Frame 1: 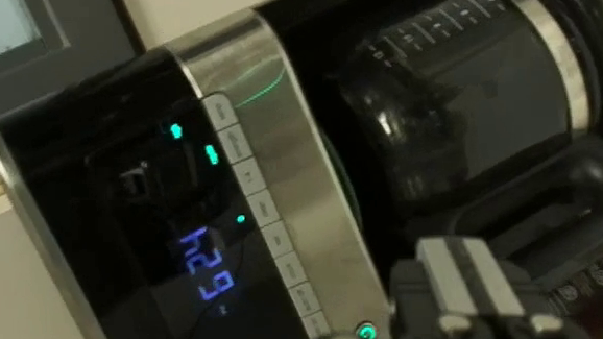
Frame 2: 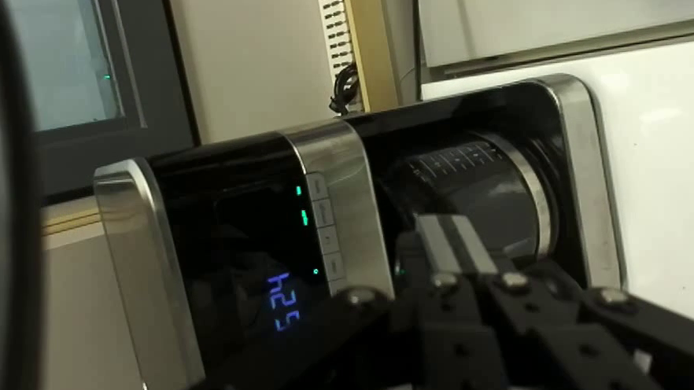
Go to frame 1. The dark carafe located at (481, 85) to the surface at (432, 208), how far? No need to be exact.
about 7 centimetres

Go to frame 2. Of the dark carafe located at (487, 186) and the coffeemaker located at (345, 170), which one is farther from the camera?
the dark carafe

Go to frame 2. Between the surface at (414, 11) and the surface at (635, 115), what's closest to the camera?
the surface at (635, 115)

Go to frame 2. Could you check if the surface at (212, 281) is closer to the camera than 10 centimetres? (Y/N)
N

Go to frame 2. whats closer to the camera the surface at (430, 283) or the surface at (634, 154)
the surface at (430, 283)

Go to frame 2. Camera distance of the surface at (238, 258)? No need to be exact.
about 32 centimetres

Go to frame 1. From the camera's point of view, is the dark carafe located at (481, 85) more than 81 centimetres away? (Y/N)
N

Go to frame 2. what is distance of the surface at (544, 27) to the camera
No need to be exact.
about 58 centimetres

